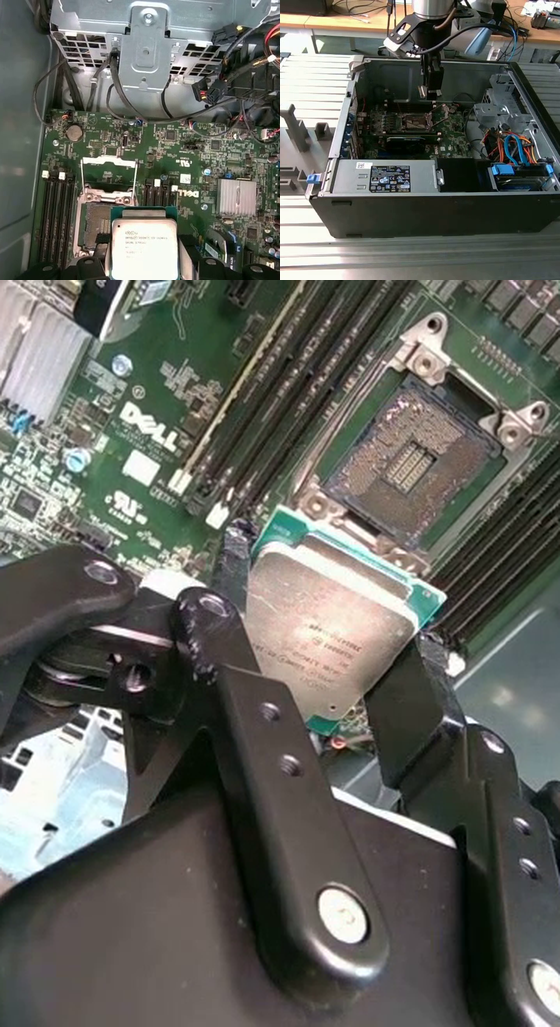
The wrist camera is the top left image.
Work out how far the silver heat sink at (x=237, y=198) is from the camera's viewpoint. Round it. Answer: It's about 29 cm away.
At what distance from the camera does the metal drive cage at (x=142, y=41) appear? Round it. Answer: Estimated at 23 cm.
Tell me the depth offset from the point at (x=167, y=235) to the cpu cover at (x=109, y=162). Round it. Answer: Roughly 15 cm farther from the camera.
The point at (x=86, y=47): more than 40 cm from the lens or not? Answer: No
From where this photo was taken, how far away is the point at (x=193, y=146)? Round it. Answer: 30 cm from the camera.
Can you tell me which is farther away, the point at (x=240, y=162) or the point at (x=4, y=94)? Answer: The point at (x=240, y=162) is the farther one.
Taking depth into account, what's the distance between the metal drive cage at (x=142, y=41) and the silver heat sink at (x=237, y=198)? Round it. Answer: About 21 cm apart.
